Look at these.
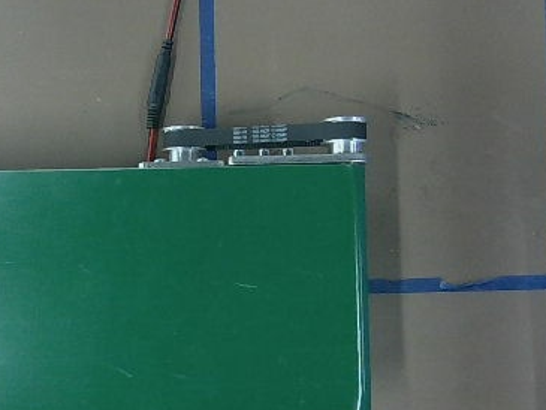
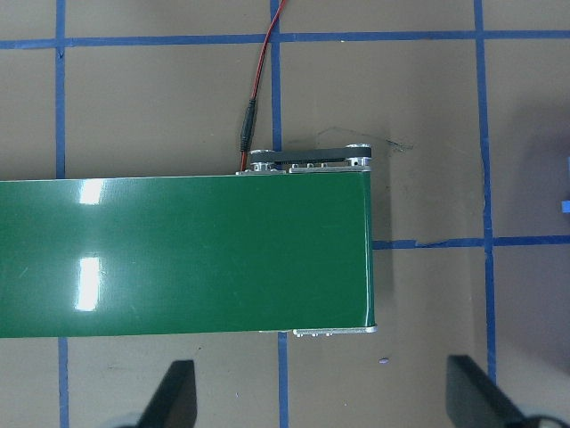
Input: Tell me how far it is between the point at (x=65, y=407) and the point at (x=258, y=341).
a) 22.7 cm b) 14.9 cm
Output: a
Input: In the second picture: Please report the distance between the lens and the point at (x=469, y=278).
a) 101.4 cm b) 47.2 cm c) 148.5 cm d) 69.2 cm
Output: b
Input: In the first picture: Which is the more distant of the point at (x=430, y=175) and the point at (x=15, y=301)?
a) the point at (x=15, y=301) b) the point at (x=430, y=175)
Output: b
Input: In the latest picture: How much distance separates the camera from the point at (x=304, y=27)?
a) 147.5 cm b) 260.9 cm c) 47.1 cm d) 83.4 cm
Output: c
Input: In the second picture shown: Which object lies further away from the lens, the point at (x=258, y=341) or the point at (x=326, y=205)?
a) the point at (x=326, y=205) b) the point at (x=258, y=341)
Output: b
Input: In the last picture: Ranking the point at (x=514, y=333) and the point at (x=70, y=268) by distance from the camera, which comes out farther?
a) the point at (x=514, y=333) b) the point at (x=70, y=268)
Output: a
